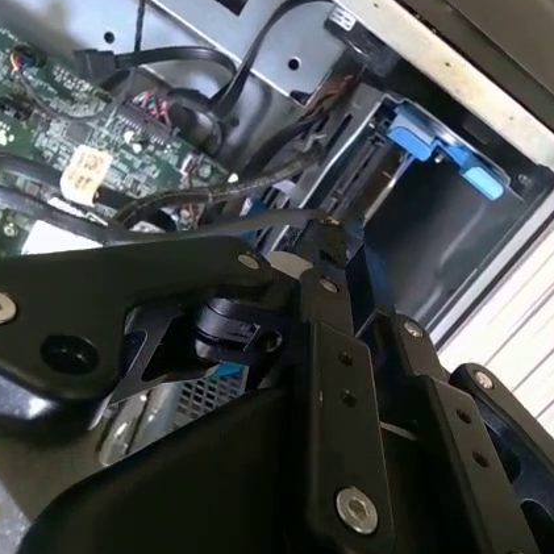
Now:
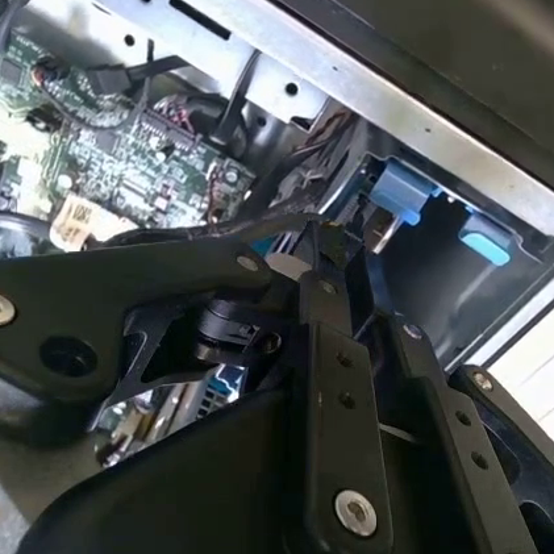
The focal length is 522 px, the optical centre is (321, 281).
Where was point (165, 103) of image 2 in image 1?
[144, 96]
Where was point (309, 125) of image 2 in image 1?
[307, 99]
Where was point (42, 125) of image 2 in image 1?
[12, 113]
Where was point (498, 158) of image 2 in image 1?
[500, 92]
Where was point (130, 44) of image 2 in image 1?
[110, 41]
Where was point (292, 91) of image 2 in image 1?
[294, 66]
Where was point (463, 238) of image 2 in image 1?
[464, 174]
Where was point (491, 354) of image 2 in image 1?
[487, 283]
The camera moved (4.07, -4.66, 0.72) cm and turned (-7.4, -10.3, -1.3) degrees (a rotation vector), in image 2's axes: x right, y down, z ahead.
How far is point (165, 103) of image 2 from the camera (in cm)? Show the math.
Same point in image 1: (144, 96)
Lens distortion: small
Without the rotation = (144, 96) rotated by (7.4, 10.3, 1.3) degrees = (242, 23)
Shift in y = 23 − 103 = -80 px
Pixels from centre = 23 − 281 = -258 px
Depth = (focal length × move down − pixels from centre × move ahead) / shift = (522 × (-4.66) − (-258) × 0.72) / (-80) = (-2432.52 − (-185.76)) / (-80) = -2246.76 / (-80) = 28.1 cm
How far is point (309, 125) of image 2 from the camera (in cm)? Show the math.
Same point in image 1: (307, 99)
Lens distortion: small
Without the rotation = (307, 99) rotated by (7.4, 10.3, 1.3) degrees = (409, 17)
Shift in y = 17 − 125 = -108 px
Pixels from centre = 17 − 281 = -264 px
Depth = (focal length × move down − pixels from centre × move ahead) / shift = (522 × (-4.66) − (-264) × 0.72) / (-108) = (-2432.52 − (-190.08)) / (-108) = -2242.44 / (-108) = 20.8 cm
